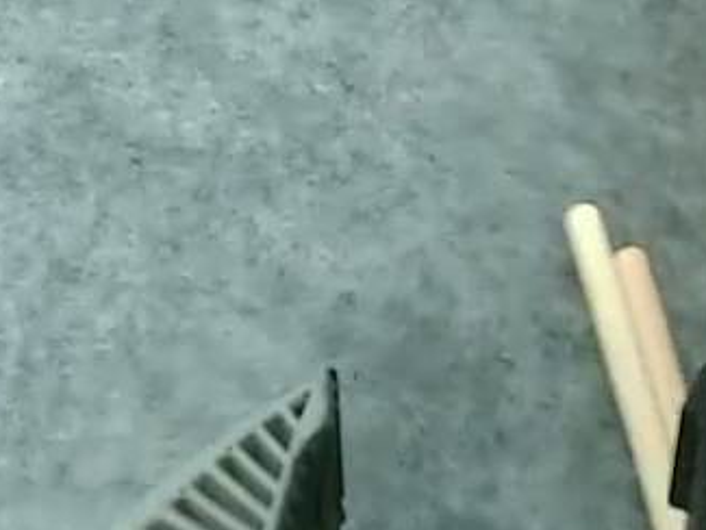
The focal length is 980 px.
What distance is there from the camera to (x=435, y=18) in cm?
16.4

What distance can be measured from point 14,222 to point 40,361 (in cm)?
2.2

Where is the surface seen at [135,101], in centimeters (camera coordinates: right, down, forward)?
(-3.4, -2.6, 16.0)

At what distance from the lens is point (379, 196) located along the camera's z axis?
159mm

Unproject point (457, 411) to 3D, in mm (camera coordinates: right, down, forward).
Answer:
(17, 23, 155)

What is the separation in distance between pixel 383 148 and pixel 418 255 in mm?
18

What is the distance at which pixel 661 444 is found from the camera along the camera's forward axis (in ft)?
0.50

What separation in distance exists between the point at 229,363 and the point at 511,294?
0.05 m

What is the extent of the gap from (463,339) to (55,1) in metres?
0.08

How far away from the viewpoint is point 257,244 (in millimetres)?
157

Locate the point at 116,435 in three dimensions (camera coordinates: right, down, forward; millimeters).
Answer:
(-36, 26, 153)

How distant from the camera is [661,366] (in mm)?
155

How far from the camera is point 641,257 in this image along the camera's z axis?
0.16m

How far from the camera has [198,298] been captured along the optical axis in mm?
156

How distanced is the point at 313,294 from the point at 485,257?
0.03 m

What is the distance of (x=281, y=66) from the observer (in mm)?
162

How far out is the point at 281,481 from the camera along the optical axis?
107 mm

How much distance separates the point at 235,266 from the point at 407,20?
5.0cm
